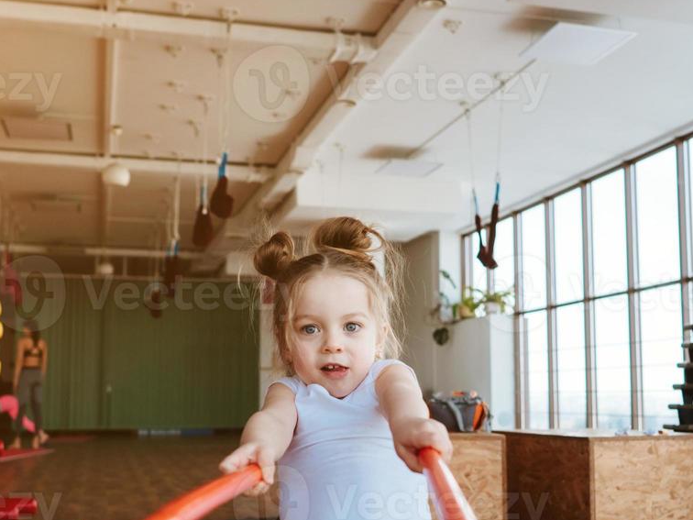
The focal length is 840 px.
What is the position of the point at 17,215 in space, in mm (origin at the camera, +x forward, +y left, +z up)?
(12435, 4860, 653)

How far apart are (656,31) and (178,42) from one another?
366 centimetres

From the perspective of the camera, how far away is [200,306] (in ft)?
54.2

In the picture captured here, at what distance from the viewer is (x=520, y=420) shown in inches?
450

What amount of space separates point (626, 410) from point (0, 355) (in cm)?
1066

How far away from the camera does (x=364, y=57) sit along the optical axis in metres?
6.72

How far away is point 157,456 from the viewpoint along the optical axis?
10.9 metres

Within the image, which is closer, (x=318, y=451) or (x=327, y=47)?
(x=318, y=451)

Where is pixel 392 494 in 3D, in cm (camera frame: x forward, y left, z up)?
(137, -8, -39)

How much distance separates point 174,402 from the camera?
15.9 meters

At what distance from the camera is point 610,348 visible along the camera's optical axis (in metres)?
9.79

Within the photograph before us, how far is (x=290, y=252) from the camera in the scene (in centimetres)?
161

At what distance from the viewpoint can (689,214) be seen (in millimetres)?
8659

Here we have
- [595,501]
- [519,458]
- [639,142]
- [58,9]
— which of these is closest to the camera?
[595,501]

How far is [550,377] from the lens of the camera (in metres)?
10.9

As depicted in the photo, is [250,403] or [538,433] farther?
[250,403]

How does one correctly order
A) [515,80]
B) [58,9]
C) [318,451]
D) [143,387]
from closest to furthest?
1. [318,451]
2. [58,9]
3. [515,80]
4. [143,387]

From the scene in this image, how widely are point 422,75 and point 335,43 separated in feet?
3.69

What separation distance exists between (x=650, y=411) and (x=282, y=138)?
4968 millimetres

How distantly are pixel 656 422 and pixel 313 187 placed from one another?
4657 mm

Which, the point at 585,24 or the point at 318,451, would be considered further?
the point at 585,24

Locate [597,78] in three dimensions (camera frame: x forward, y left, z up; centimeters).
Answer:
(749, -218, 157)

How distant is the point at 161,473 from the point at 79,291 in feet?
26.8
